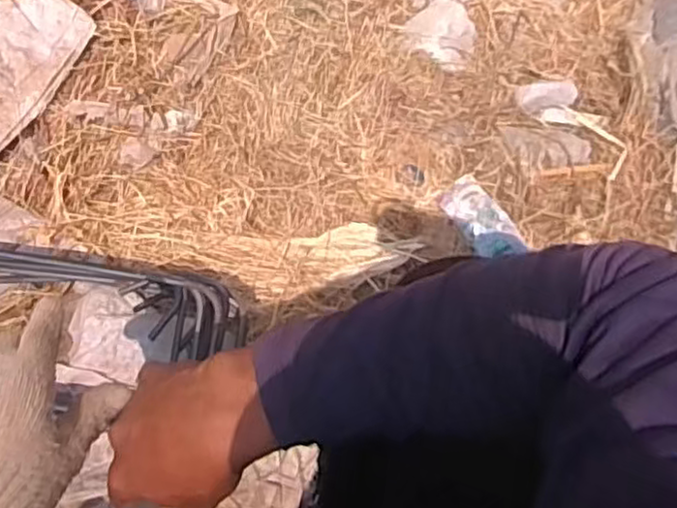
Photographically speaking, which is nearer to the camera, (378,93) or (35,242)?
(35,242)

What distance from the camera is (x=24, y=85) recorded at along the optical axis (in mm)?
812

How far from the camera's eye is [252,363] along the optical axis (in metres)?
0.38

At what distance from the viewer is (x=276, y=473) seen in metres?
0.71

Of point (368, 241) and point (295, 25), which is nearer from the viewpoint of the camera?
point (368, 241)

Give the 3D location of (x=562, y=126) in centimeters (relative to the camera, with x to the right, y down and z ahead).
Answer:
(29.3, -17.7, 97.3)

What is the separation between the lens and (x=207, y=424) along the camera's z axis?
1.202 feet

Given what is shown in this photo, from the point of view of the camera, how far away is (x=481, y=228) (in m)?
0.87

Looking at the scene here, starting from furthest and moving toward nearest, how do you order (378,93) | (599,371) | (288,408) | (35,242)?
(378,93)
(35,242)
(288,408)
(599,371)

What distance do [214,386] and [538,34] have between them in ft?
2.80

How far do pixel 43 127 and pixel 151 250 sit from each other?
22.2cm

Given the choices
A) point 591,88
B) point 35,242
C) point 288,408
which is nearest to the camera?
point 288,408

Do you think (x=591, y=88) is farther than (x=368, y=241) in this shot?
Yes

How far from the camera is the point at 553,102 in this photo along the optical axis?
98.2 centimetres

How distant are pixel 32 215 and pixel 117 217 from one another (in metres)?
0.11

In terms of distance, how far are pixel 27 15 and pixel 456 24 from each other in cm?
59.5

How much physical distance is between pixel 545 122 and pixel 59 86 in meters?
0.65

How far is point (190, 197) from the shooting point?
2.604 ft

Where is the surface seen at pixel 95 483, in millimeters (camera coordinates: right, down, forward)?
(-253, 235, 711)

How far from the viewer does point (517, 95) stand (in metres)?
0.97

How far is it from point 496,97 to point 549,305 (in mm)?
665

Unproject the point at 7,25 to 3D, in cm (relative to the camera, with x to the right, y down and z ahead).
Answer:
(-43.6, -29.9, 80.8)

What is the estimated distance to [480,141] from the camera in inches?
36.15
